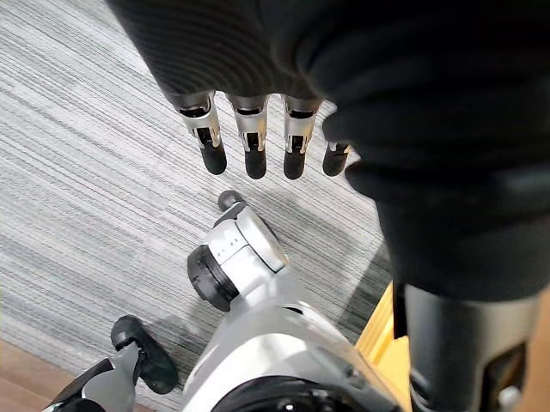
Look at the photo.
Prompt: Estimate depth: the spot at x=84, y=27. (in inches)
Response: 22 in

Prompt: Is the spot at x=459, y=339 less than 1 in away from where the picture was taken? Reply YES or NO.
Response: NO

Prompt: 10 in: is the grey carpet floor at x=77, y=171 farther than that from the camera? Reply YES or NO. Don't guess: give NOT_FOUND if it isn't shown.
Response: YES

